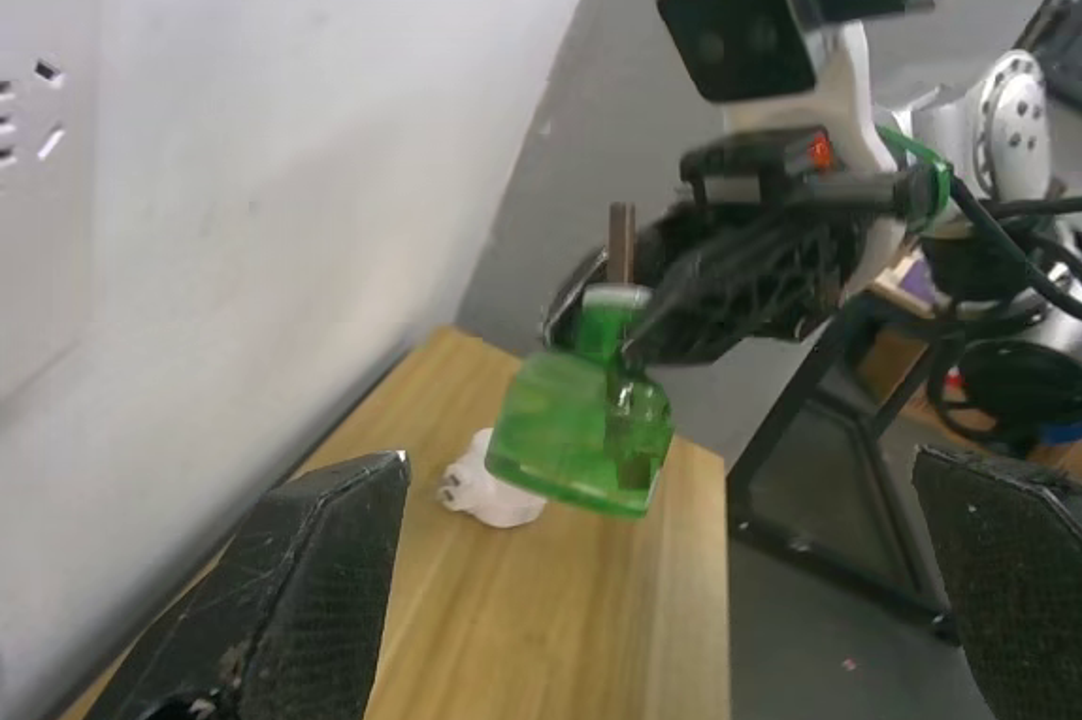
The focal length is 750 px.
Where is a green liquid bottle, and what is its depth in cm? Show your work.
Location: (585, 430)
Edge pixels: (561, 499), (632, 285)
Apparent size = sqrt((632 - 561)^2 + (499 - 285)^2) = 225 px
Actual size: about 6.4 cm
Depth = focal length * actual size / apparent size = 750 * 6.4 / 225 = 21.3 cm
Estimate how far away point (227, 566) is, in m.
0.068
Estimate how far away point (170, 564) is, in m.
0.380
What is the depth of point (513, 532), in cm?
47.7
